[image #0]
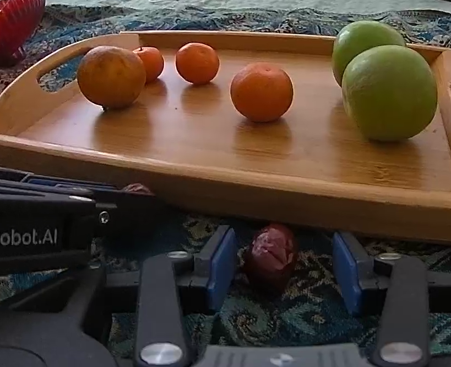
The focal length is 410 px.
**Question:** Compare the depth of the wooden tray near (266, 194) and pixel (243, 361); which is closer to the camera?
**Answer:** Pixel (243, 361)

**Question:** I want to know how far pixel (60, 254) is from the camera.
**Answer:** 10.2 centimeters

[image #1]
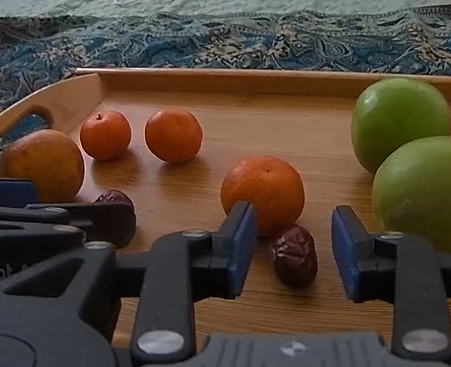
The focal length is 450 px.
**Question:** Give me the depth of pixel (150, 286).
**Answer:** 7.9 centimeters

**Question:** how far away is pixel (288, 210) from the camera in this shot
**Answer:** 20.6 centimeters

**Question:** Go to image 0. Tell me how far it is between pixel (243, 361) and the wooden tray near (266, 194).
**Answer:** 12.1 centimeters

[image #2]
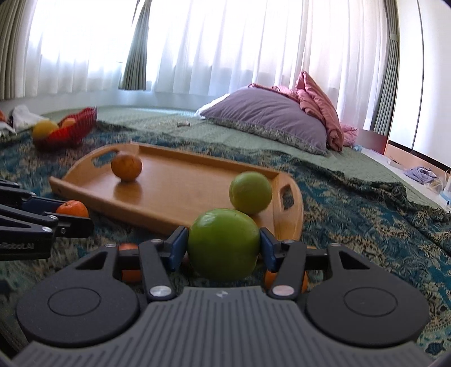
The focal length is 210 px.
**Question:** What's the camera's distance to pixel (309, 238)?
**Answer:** 25.2 centimeters

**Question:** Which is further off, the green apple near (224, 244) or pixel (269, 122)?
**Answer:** Pixel (269, 122)

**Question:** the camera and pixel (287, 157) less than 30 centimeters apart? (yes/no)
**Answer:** No

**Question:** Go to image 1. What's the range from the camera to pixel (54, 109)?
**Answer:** 33.2 centimeters

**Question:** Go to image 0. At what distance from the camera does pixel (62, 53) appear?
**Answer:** 34.0 centimeters

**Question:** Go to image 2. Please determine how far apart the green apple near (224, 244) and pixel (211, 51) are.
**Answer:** 177.6 centimeters

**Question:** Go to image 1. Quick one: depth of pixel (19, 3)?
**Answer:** 87.7 centimeters

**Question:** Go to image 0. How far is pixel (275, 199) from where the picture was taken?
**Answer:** 17.8 centimeters

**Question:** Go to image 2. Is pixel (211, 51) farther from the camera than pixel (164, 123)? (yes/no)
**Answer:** Yes

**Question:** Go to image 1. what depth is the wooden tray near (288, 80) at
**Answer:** 33.0 centimeters

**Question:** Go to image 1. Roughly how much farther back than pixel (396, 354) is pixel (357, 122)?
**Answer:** 17.0 centimeters

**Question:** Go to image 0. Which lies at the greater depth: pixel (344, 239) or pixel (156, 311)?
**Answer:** Pixel (344, 239)

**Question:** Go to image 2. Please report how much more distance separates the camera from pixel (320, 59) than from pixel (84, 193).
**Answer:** 112.6 centimeters

